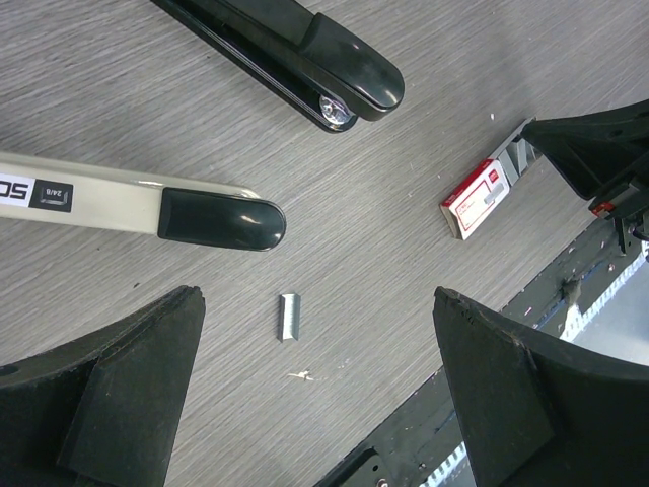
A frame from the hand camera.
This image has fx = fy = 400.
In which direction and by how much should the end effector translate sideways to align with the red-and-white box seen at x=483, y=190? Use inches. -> 5.7 to the right
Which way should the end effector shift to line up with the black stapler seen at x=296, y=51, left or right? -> left
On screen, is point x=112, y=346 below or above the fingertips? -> below
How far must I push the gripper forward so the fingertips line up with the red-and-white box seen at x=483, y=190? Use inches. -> 7.1
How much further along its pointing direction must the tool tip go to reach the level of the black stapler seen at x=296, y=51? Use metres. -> 0.124
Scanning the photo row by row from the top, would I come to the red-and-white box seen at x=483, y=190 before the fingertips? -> yes
